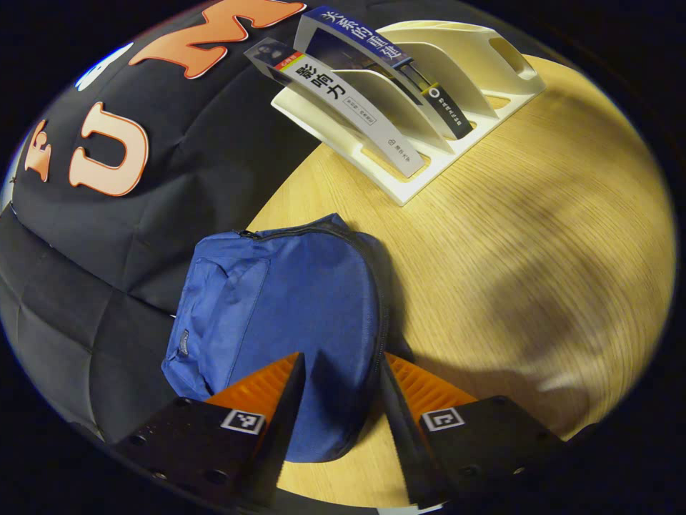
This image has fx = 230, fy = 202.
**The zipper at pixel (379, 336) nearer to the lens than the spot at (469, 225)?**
yes

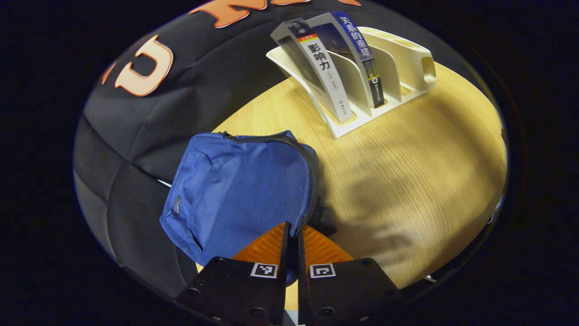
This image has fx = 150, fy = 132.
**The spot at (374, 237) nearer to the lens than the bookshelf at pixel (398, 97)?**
yes

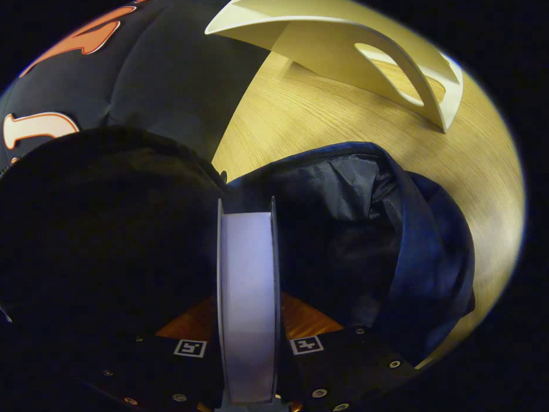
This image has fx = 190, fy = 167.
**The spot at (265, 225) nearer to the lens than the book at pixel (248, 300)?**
no

